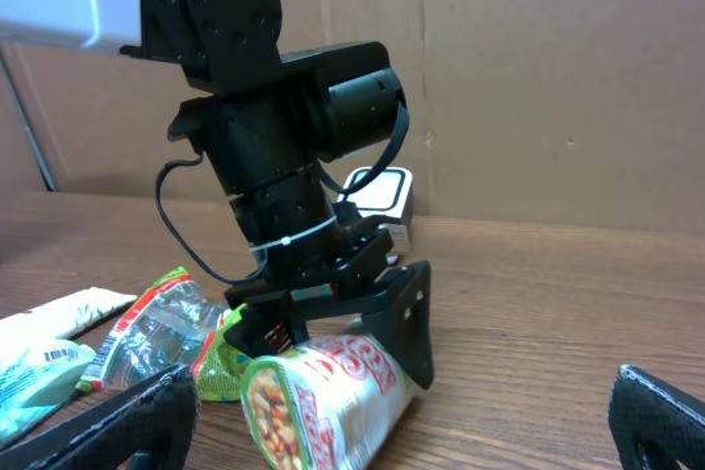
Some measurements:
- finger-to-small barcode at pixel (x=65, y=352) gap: 38.1 centimeters
